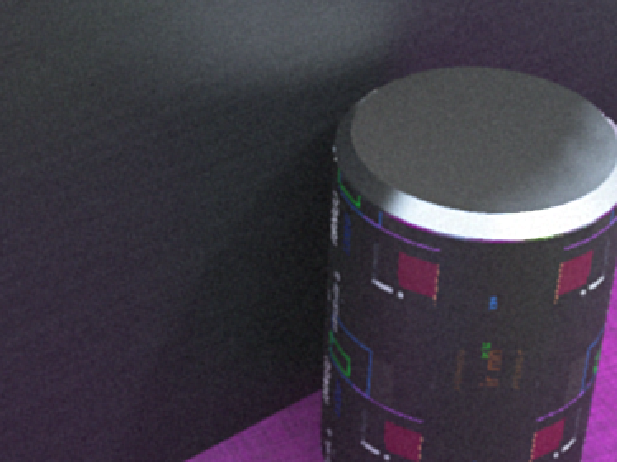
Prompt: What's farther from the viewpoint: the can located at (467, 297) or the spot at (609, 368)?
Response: Out of the can located at (467, 297) and the spot at (609, 368), the one further from the camera is the spot at (609, 368).

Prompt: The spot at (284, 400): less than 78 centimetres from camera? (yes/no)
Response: yes

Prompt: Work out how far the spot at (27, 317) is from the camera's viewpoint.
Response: The spot at (27, 317) is at a depth of 40.1 centimetres.

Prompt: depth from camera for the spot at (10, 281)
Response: The distance from the camera to the spot at (10, 281) is 39.2 centimetres.

